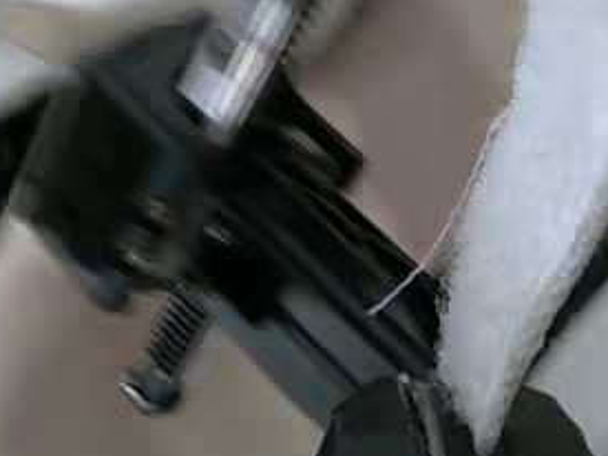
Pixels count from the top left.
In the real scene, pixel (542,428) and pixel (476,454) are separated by 0.006 metres, point to point.
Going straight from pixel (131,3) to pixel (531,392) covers 0.111 metres.
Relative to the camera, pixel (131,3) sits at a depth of 0.158 metres.
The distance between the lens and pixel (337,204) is 0.166 metres.
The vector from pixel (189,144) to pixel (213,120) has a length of 0.007 metres.
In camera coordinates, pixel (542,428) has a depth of 0.071 metres.
